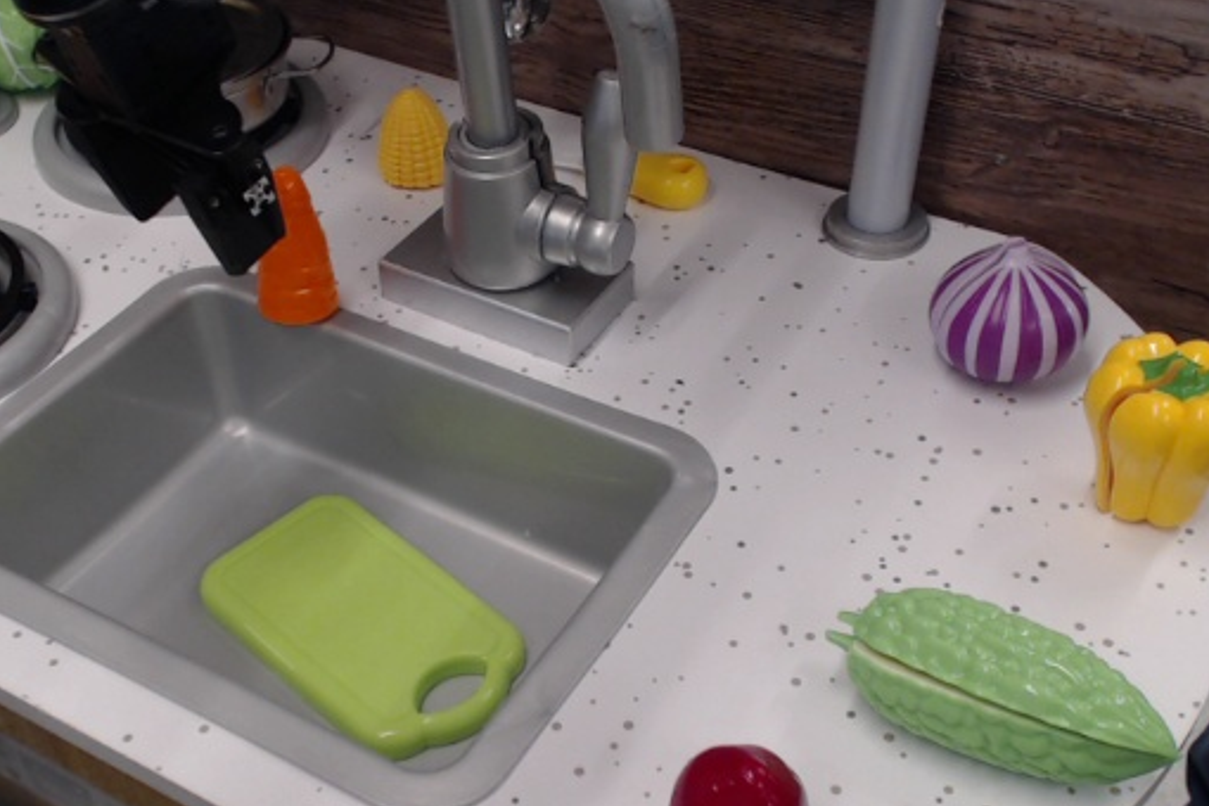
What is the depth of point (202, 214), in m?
0.480
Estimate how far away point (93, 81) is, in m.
0.463
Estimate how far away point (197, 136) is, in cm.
45.7
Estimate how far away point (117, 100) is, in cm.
46.2
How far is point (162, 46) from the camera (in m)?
0.459
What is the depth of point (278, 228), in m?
0.511
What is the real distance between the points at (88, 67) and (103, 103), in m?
0.017
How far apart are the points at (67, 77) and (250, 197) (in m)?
0.079
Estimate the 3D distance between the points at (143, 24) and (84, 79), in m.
0.032
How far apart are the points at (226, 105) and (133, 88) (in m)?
0.029
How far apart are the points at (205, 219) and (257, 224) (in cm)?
2.6
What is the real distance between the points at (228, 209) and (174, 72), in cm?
4.6
